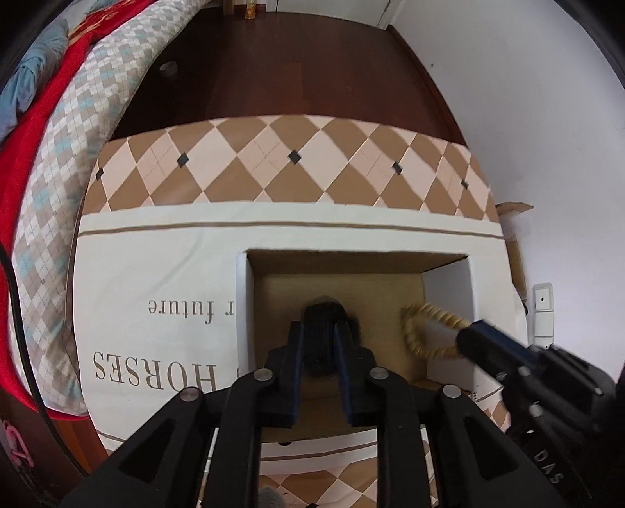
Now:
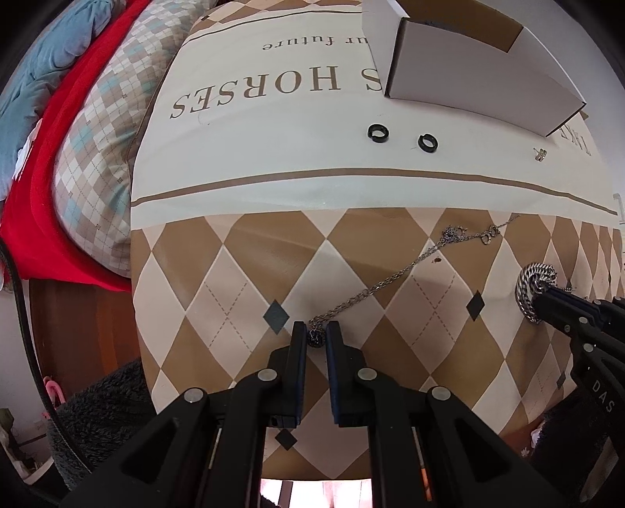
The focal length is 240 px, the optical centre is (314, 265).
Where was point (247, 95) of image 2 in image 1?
[149, 383]
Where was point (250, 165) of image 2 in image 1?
hidden
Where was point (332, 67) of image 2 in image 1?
[211, 367]
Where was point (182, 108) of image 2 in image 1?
[102, 371]
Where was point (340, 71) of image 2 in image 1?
[218, 372]
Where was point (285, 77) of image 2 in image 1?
[174, 370]
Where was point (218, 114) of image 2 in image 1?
[134, 395]
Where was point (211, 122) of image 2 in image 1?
[131, 400]
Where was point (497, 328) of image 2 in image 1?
out of view
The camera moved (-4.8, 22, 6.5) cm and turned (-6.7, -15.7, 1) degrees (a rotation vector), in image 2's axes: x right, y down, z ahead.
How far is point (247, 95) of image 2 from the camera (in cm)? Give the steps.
Match in image 1: (149, 383)
Lens distortion: too large to triangulate
Depth by eye ~ 14.4 cm
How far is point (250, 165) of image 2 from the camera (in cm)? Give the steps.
Match in image 1: hidden, so can't triangulate
Depth by eye ~ 13.8 cm
